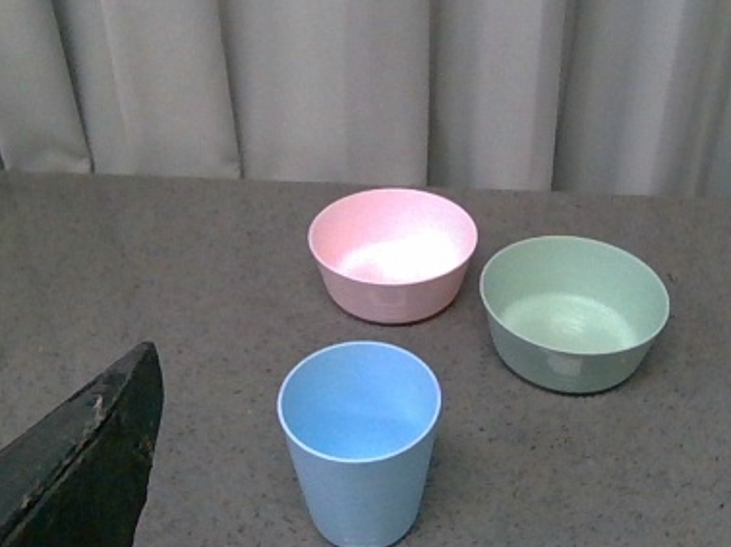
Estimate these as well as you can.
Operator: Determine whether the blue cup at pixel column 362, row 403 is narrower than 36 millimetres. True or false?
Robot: false
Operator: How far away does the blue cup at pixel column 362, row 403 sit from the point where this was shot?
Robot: 0.413 metres
